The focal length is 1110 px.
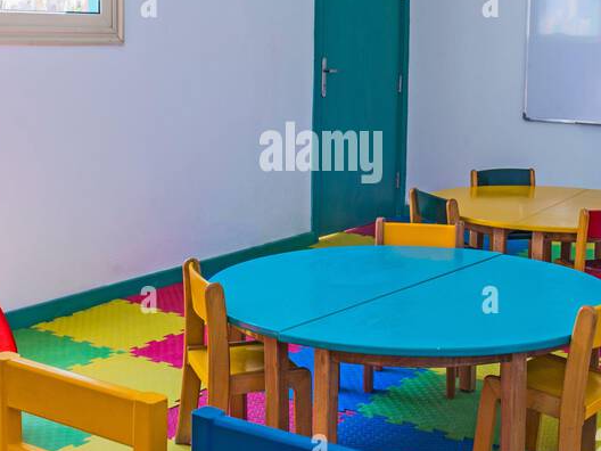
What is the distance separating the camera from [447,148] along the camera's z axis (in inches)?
314

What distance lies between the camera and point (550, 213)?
16.3ft

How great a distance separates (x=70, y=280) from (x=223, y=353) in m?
2.32

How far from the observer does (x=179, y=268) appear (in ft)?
19.8

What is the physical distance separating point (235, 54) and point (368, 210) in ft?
6.36

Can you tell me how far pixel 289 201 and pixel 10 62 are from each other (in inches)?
96.0

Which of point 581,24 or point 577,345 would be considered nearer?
point 577,345

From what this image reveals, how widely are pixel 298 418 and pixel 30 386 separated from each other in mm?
1422

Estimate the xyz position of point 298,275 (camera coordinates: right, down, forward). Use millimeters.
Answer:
(-5, 163, 3690)

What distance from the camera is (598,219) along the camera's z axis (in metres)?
4.49

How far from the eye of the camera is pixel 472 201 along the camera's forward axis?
210 inches

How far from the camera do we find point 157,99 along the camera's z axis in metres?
5.75

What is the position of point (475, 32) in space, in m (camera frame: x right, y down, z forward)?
(1.22, -1.35, 7.74)

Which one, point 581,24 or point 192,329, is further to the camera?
point 581,24

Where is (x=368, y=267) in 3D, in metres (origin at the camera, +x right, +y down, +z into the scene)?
(0.23, 0.14, 3.82)

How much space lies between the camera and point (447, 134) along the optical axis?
7.96m

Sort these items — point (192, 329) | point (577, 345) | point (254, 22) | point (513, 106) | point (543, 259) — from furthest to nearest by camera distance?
point (513, 106) → point (254, 22) → point (543, 259) → point (192, 329) → point (577, 345)

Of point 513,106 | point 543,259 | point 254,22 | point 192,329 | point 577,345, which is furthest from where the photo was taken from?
point 513,106

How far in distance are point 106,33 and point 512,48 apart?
10.8 feet

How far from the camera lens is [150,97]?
571cm

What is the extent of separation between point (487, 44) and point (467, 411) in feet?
13.7

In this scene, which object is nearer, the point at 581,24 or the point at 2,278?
the point at 2,278

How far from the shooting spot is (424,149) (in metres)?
8.08
